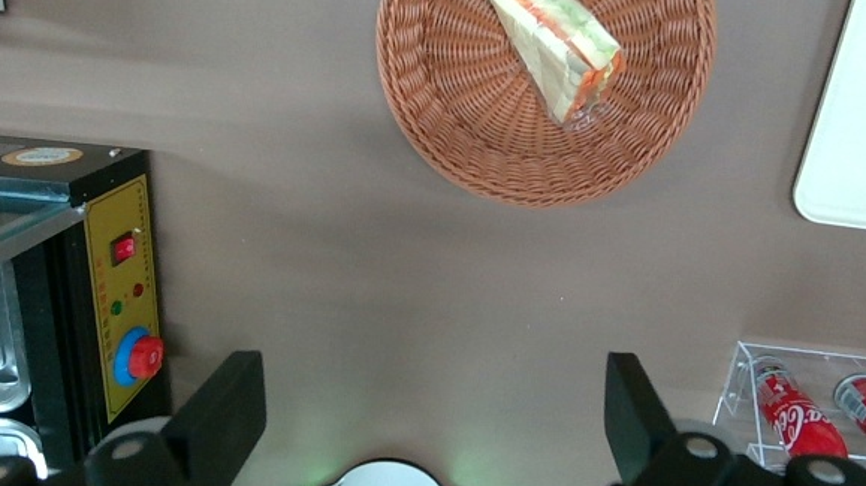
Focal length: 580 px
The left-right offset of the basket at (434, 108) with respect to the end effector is 3.1 centimetres left.
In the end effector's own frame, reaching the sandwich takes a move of 6.8 centimetres right, 10.8 centimetres up and 30.9 centimetres forward.
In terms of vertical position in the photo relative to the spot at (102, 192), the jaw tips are further down.
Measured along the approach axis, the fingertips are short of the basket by 40.3 centimetres.
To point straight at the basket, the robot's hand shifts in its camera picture up.
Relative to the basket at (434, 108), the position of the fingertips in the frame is lower.
